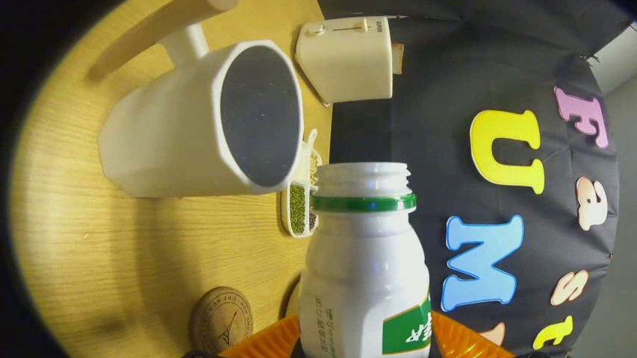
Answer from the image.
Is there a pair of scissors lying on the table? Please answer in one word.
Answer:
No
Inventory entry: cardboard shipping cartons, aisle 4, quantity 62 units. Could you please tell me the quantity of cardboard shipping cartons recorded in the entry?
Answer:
The recorded quantity is 62 units.
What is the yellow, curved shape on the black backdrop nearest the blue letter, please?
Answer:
It is a yellow letter U.
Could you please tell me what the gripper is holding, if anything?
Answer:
The gripper is holding a white bottle with a green band around its neck.
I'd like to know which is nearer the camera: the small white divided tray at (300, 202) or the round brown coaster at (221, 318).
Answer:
The round brown coaster.
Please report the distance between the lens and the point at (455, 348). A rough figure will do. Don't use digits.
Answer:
Three inches.
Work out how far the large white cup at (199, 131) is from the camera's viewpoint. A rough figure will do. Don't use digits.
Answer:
Three inches.
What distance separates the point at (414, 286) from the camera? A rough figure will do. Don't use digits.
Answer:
Three inches.
